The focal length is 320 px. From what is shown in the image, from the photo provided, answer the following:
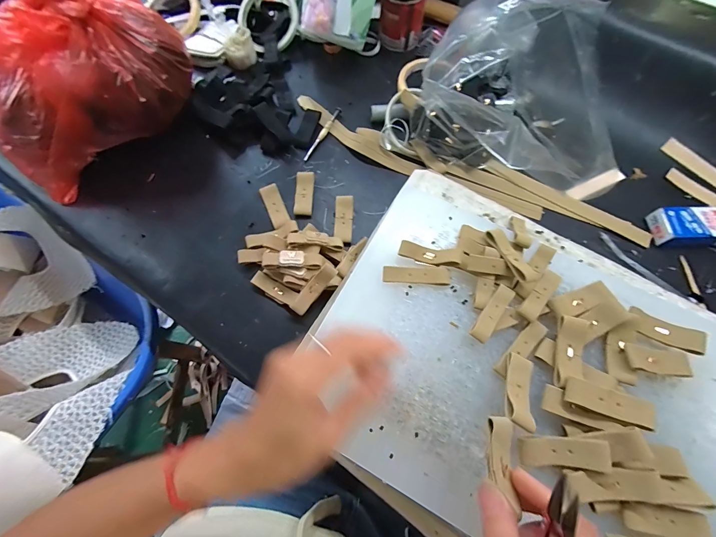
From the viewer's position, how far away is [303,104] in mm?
445

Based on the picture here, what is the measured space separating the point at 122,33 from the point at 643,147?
631mm

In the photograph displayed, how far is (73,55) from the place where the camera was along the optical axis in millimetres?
303

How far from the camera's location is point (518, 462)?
248mm

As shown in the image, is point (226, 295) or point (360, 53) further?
point (360, 53)

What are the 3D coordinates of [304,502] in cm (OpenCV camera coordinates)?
(-6.0, 26.1, 35.6)

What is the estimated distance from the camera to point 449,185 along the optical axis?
37.2cm

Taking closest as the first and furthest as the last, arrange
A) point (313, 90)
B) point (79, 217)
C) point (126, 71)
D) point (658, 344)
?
1. point (658, 344)
2. point (126, 71)
3. point (79, 217)
4. point (313, 90)

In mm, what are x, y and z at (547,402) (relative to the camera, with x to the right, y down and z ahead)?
(152, 107, 256)

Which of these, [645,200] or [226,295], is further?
[645,200]

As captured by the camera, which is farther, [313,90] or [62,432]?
[313,90]

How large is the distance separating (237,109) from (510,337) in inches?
16.40

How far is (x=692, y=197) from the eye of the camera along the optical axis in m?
0.403

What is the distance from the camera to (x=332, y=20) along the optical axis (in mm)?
412

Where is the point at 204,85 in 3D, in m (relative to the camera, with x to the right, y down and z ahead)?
(-0.211, -0.250, 0.436)

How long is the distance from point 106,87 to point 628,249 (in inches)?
23.97

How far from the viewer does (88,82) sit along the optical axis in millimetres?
325

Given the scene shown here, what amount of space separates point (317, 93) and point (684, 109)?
484 millimetres

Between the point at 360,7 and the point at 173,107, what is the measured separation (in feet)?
0.873

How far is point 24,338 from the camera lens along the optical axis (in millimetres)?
455

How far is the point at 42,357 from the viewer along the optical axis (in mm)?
459

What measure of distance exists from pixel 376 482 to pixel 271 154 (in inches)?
15.22

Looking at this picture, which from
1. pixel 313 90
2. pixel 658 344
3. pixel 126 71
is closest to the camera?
pixel 658 344
